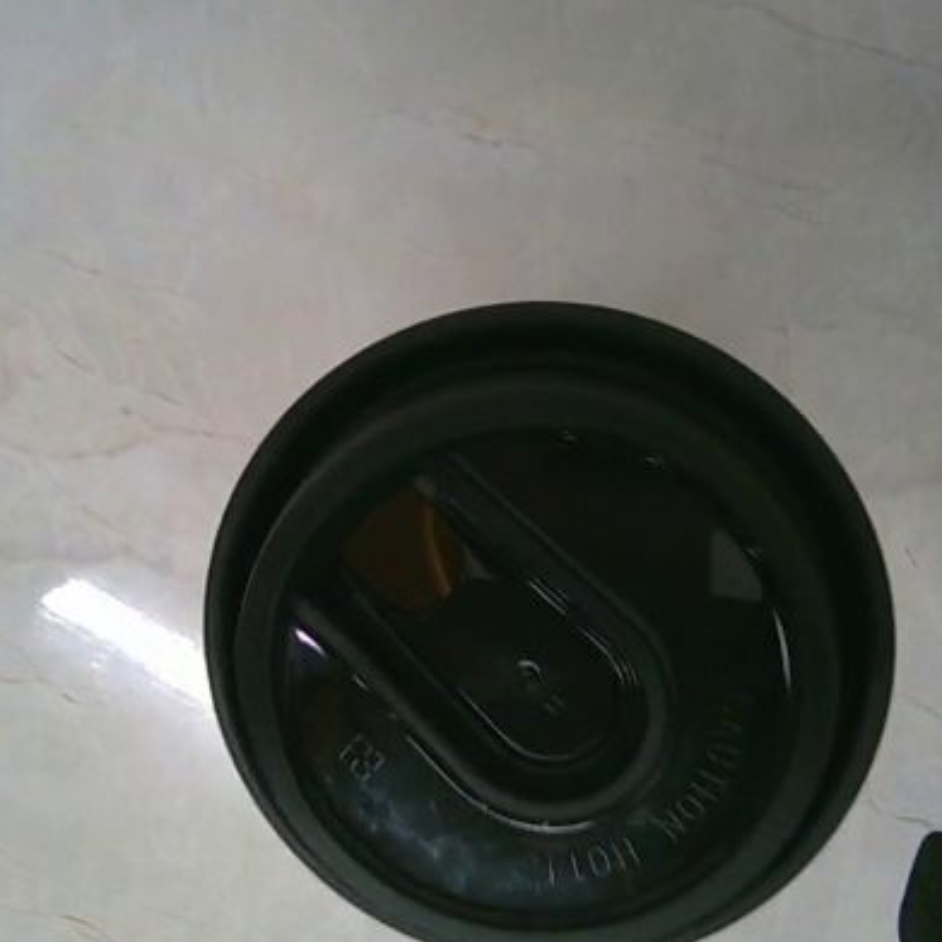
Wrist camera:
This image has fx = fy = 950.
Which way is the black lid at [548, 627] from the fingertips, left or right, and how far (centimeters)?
right by 1.3 centimeters
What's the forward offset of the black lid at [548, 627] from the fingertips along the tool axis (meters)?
0.027 meters
